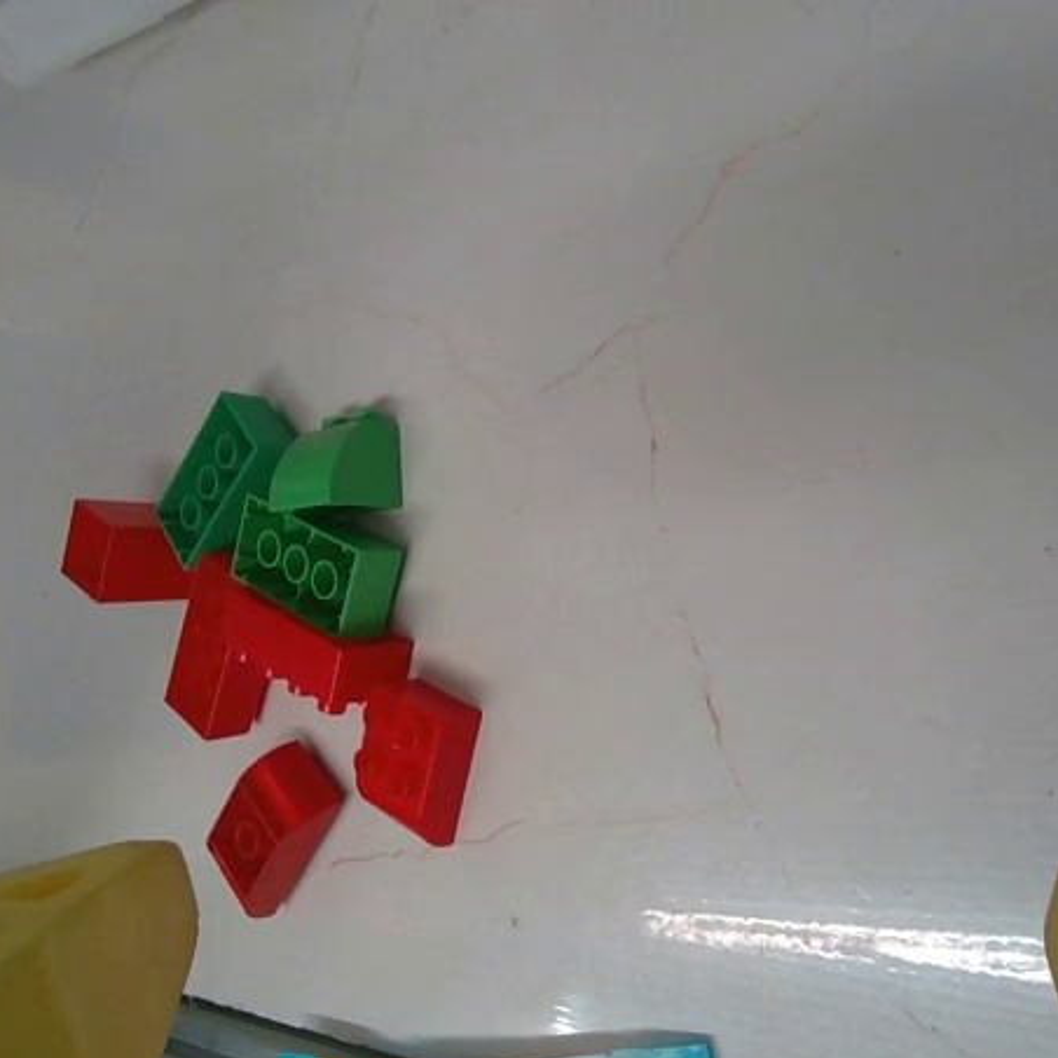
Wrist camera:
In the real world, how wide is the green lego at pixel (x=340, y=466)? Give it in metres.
0.039 m
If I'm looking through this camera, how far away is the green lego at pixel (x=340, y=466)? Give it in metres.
0.293 m
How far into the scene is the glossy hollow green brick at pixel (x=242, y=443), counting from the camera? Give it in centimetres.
33.0 cm
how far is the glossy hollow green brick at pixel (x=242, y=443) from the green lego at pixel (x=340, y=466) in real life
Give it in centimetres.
6.1 cm
